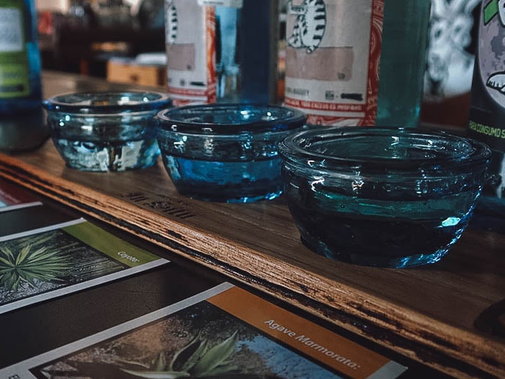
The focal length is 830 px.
For the card with agave photograph at 27,267 versus the spot at pixel 384,170, closer to the camera is the spot at pixel 384,170.
For the small blue glass bowl at 382,192 versus the clear glass tasting cup at 225,149, closer to the camera is the small blue glass bowl.
For the wooden tasting flight board at 345,287 versus the spot at pixel 358,141, closer to the camera is the wooden tasting flight board at 345,287.
For the spot at pixel 65,136 versus the spot at pixel 355,172, closer to the camera is the spot at pixel 355,172.
Taking depth into account, the card with agave photograph at 27,267 and the clear glass tasting cup at 225,149 are 10 cm apart.
